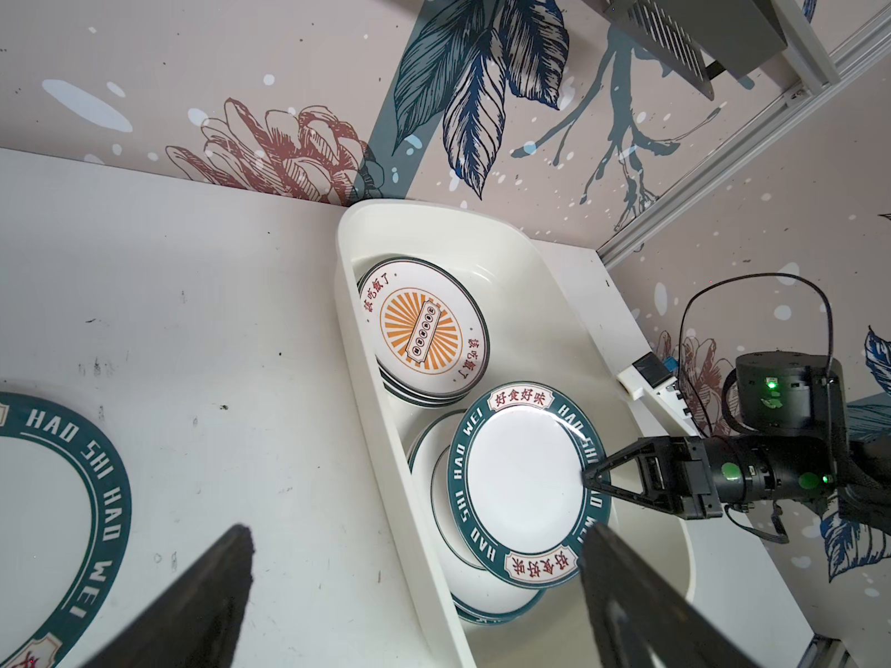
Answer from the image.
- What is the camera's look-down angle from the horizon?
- Approx. 44 deg.
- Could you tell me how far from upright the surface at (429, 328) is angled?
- Approx. 88 deg.
